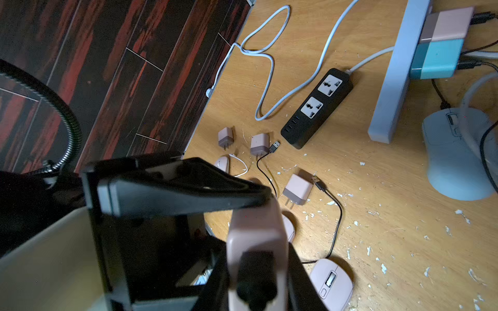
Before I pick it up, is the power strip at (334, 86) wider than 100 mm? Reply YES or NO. NO
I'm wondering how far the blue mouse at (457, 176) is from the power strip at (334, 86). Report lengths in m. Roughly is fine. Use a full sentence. Going straight from the power strip at (334, 86) to the blue mouse at (457, 176) covers 0.21 m.
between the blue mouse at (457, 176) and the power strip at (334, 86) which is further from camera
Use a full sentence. For the blue mouse at (457, 176) versus the power strip at (334, 86), the deeper object is the power strip.
